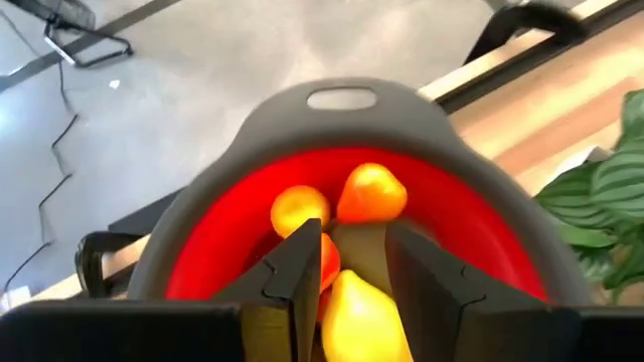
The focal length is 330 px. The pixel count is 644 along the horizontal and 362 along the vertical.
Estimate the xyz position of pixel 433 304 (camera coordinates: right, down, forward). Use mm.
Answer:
(23, 26, 70)

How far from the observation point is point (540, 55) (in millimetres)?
371

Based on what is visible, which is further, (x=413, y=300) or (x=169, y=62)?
(x=169, y=62)

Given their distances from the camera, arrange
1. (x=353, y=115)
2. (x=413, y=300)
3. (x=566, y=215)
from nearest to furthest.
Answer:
(x=413, y=300), (x=353, y=115), (x=566, y=215)

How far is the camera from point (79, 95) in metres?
1.429

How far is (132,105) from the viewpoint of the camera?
1394mm

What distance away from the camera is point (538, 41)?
14.52 inches

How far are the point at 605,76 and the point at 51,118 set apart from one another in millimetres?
1853

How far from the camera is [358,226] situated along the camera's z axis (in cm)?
16.9

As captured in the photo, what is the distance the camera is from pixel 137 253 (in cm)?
37.0

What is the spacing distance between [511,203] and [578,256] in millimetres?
157

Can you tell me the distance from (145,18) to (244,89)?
623mm

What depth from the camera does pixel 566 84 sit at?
1.221 ft

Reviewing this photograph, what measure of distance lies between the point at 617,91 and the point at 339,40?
3.804 ft

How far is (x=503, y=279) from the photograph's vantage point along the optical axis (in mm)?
160

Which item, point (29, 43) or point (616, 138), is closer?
point (616, 138)

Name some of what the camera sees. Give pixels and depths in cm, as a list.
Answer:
- bowl (217, 226): 16.9 cm

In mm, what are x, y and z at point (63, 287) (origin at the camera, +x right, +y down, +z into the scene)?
(-296, 118, 367)
